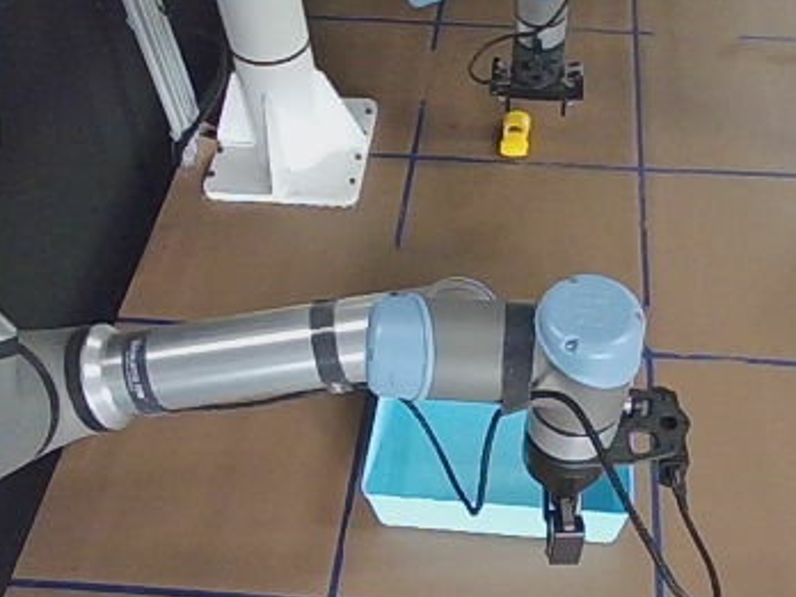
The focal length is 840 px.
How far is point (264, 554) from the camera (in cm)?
105.9
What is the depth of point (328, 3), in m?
1.755
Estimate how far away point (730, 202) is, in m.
1.422
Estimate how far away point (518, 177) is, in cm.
145.5
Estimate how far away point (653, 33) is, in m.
1.697
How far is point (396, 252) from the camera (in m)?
1.354
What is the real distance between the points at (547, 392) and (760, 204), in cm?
97.2
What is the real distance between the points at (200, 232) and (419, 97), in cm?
48.6
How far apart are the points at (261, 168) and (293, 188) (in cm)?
7.3
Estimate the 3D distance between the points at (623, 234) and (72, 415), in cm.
91.5
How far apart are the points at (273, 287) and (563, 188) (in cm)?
51.4
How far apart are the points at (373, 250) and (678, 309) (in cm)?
48.8
